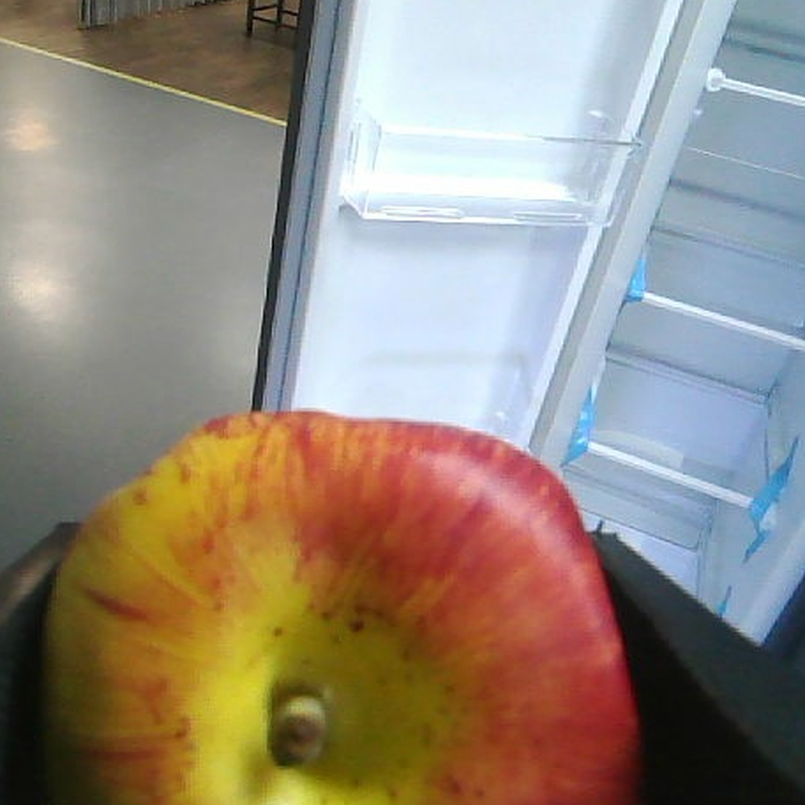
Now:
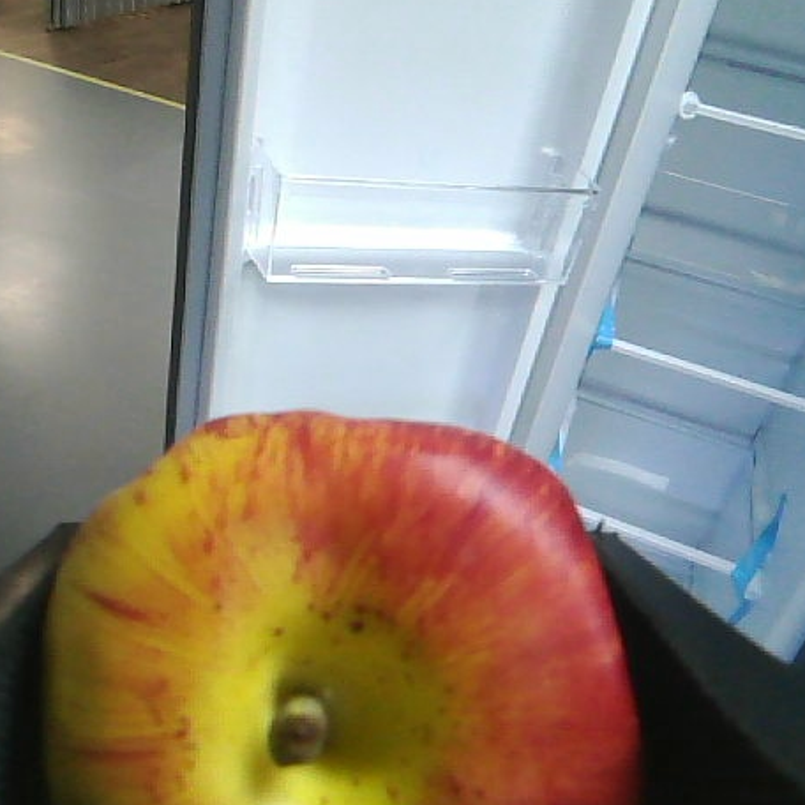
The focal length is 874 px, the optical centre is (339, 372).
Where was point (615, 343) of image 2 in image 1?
[645, 295]
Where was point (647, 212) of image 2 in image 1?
[673, 185]
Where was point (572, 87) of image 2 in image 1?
[618, 58]
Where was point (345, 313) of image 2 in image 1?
[419, 254]
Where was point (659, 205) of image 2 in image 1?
[684, 178]
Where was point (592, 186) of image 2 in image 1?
[635, 139]
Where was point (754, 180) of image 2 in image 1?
[771, 155]
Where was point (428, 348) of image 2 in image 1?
[487, 288]
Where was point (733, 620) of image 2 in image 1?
[750, 551]
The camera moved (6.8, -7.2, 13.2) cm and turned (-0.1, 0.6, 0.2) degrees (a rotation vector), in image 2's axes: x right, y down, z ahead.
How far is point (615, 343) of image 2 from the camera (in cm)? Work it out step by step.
In image 1: (645, 295)
Lens distortion: small
Corrected for the turn = (645, 295) rotated by (0.1, -0.6, -0.2) degrees = (635, 293)
Disparity in y = 293 - 343 = -50 px
Pixels from centre = 293 - 372 = -79 px
Depth = (focal length * move down - pixels from centre * move ahead) / disparity = (874 * (-7.2) - (-79) * 13.2) / (-50) = (-6292.8 - (-1042.8)) / (-50) = -5250 / (-50) = 105.0 cm
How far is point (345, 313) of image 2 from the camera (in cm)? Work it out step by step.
In image 1: (419, 254)
Lens distortion: small
Corrected for the turn = (419, 254) rotated by (0.1, -0.6, -0.2) degrees = (409, 252)
Disparity in x = 409 - 345 = 64 px
Pixels from centre = 409 - 339 = 70 px
Depth = (focal length * move right - pixels from centre * move ahead) / disparity = (874 * 6.8 - 70 * 13.2) / 64 = (5943.2 - 924) / 64 = 5019.2 / 64 = 78.4 cm
